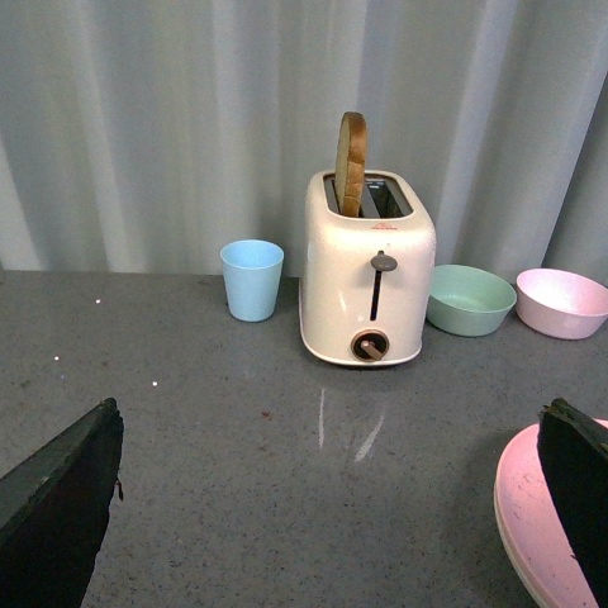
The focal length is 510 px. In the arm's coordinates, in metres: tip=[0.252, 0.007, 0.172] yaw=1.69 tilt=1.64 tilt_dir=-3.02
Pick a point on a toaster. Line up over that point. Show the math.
Toaster: at (369, 262)
Going straight down, the gripper lands: below the image
Offset right in the image ≈ 0.075 m
Offset up in the image ≈ 0.367 m
Image right, in the arm's axes = (cos(yaw), sin(yaw)) = (cos(1.69), sin(1.69)) = (-0.119, 0.993)
Image up, in the arm's axes = (-sin(yaw), cos(yaw)) = (-0.993, -0.119)
Move = offset right × image right + offset up × image up = 0.075 × (-0.119, 0.993) + 0.367 × (-0.993, -0.119) = (-0.373, 0.031) m
New position = tip + move = (0.252, 0.007) + (-0.373, 0.031) = (-0.121, 0.038) m
Distance to move = √((-0.373)² + 0.031²) = 0.374 m
Lined up to begin with (within 0.02 m)? 0.374 ≥ 0.02, so no
